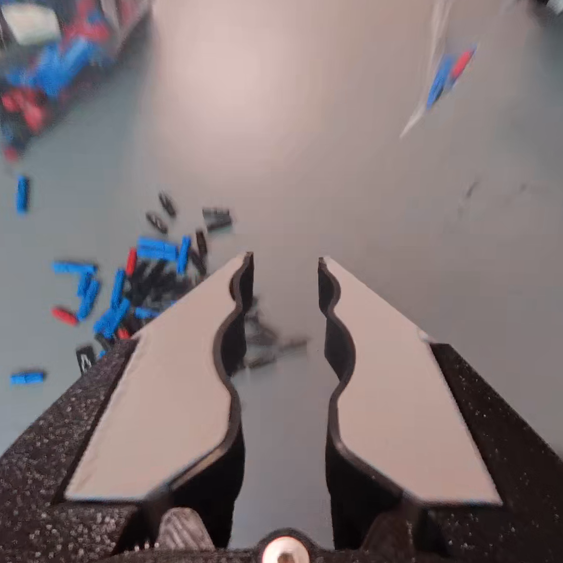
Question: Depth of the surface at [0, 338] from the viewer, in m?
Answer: ~0.232 m

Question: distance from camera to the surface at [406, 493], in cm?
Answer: ~6.2 cm

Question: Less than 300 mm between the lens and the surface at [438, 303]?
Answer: Yes

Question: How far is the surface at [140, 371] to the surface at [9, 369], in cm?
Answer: ~18.7 cm

